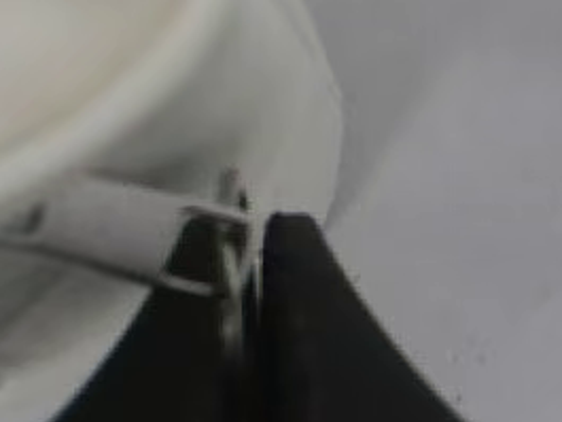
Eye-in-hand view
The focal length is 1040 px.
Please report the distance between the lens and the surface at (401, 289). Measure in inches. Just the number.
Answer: 7.1
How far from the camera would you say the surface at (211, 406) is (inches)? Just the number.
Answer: 3.3
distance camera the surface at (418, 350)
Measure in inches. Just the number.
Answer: 7.0
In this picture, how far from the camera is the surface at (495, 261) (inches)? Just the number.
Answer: 7.0
